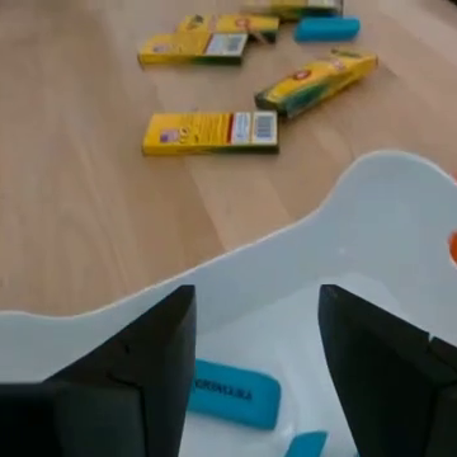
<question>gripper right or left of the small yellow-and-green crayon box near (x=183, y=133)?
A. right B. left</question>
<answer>A.</answer>
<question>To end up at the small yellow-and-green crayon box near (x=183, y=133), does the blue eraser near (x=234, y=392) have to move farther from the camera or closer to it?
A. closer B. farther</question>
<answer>B.</answer>
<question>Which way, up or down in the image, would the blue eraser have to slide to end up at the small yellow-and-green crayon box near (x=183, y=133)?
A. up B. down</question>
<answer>A.</answer>
